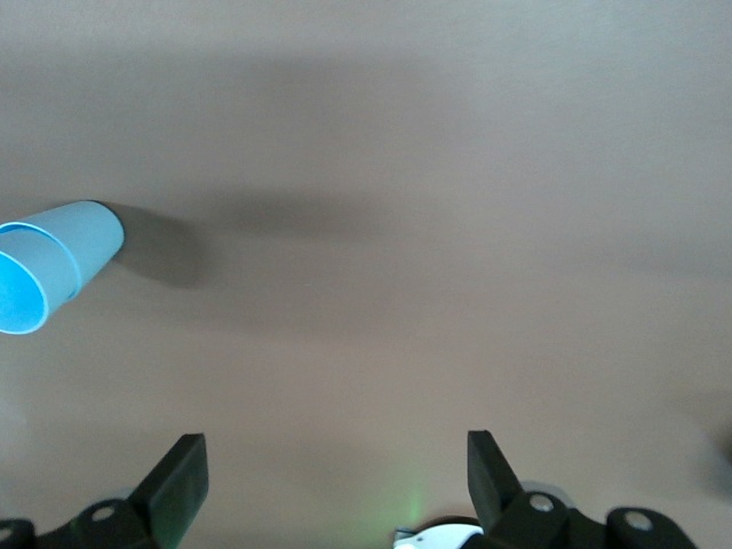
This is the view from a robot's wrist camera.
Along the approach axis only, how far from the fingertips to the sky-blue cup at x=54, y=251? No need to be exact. 0.19 m ahead.
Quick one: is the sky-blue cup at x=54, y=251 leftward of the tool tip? Yes.
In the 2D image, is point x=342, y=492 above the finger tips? No.
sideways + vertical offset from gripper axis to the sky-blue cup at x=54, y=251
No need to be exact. Shift 0.24 m left and 0.06 m up.
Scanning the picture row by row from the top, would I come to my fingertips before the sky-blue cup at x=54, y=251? No.
